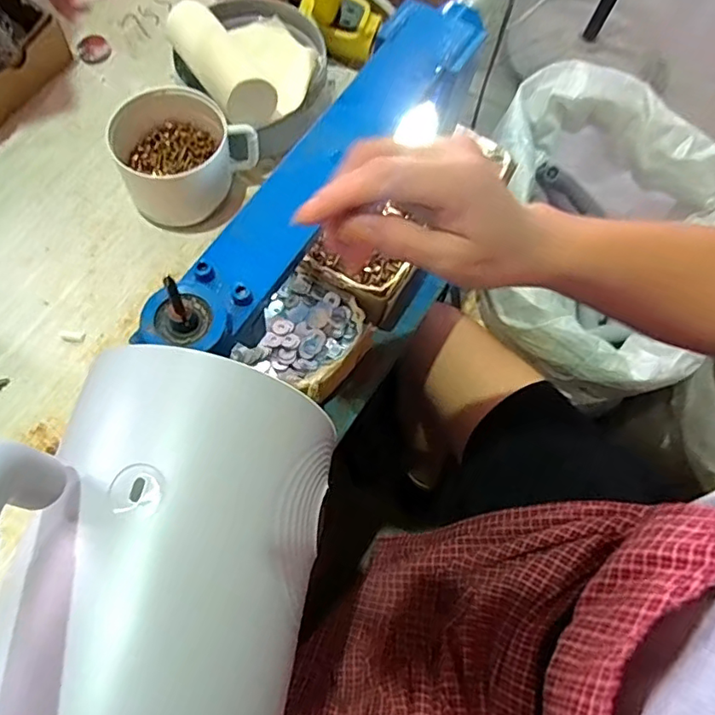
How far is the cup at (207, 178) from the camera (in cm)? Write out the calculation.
Endpoints: (118, 108), (227, 198)
True size ≈ 13.9 cm
Size in the image = √((227 − 118)² + (198 − 108)²) = 141 px
Focal length ≈ 550 px
Distance = focal length × true size ÷ size in the image = 550 × 13.9 ÷ 141 = 54.2 cm
